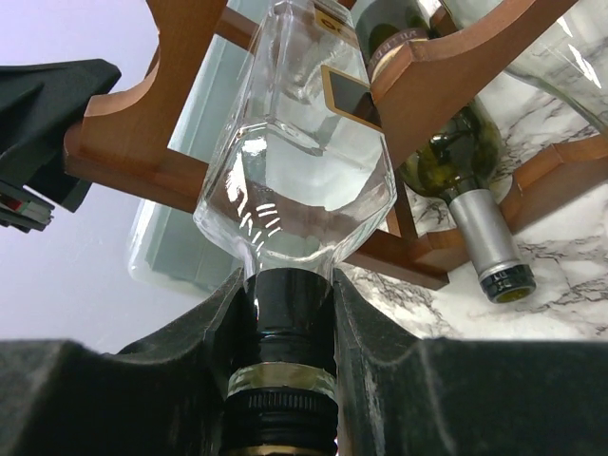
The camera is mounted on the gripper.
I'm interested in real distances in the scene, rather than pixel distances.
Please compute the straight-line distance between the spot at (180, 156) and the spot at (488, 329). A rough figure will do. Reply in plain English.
The 3D distance between the spot at (180, 156) and the spot at (488, 329) comes to 226 mm.

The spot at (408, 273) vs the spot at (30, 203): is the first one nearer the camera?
No

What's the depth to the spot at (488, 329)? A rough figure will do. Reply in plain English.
From where the picture was taken, the spot at (488, 329) is about 250 mm away.

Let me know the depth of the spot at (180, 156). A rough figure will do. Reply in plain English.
The spot at (180, 156) is at a depth of 207 mm.

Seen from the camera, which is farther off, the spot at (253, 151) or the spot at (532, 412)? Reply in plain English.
Between the spot at (253, 151) and the spot at (532, 412), the one lying at greater depth is the spot at (253, 151).

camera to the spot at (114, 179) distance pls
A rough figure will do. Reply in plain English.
From the lens, the spot at (114, 179) is about 189 mm away.

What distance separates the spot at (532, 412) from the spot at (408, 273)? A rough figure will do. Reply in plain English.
The segment joining the spot at (532, 412) and the spot at (408, 273) has a length of 252 mm.

